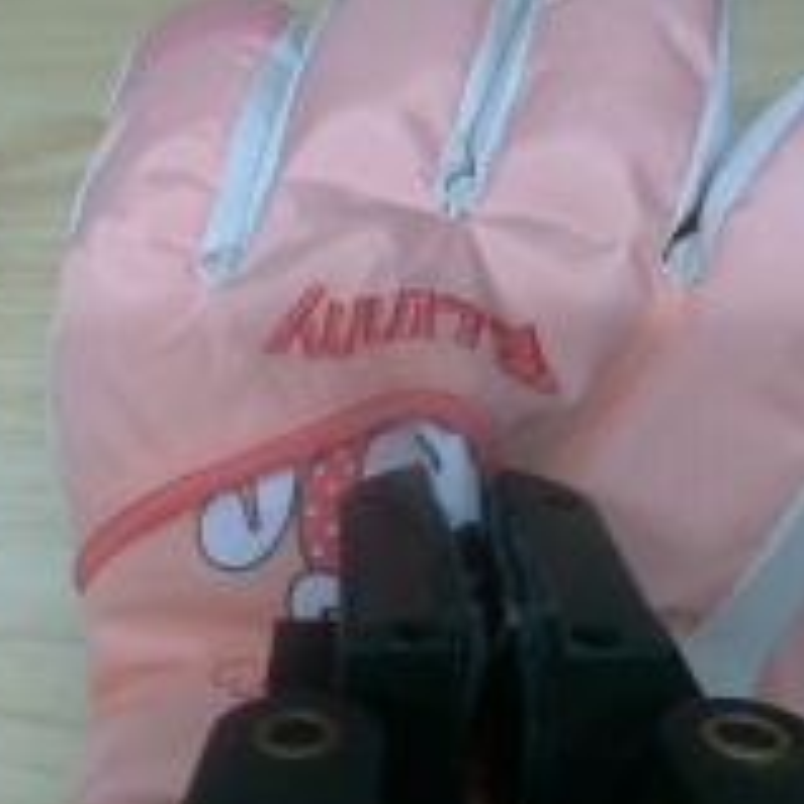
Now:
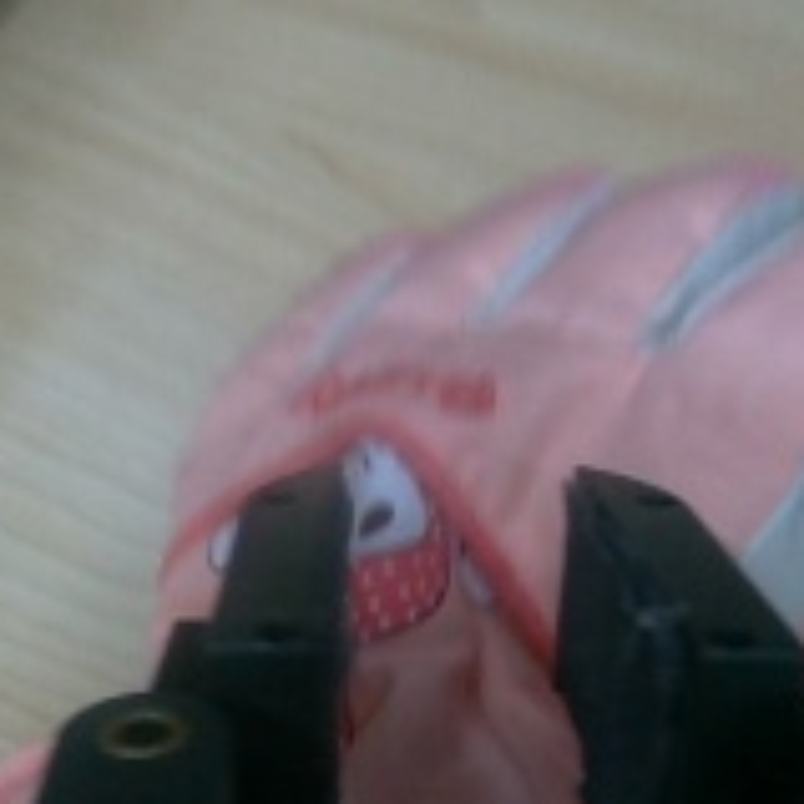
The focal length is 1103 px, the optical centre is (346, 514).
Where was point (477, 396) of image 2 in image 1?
moved
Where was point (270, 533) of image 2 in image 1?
on the gripper
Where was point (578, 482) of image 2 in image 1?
moved
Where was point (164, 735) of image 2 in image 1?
on the gripper
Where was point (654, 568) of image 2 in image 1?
on the gripper
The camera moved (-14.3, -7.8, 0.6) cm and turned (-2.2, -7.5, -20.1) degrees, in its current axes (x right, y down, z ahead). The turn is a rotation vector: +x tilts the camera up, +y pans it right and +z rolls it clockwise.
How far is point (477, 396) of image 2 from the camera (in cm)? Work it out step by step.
Same point in image 1: it moved, so can't triangulate
Depth by eye ≈ 11.9 cm
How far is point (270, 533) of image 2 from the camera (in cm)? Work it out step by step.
Same point in image 1: it moves with the camera, so can't triangulate
Depth by eye ≈ 9.2 cm
